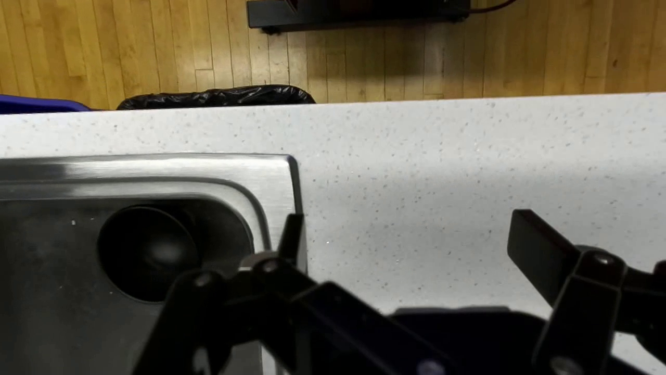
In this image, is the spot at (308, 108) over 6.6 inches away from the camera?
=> Yes
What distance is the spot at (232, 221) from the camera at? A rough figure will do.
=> Approximately 15 inches
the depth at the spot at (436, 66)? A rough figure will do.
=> Approximately 46 inches
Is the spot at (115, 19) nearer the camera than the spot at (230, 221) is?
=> No
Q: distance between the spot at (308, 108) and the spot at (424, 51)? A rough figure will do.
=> Approximately 37 inches
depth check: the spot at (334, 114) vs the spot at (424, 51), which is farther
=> The spot at (424, 51)
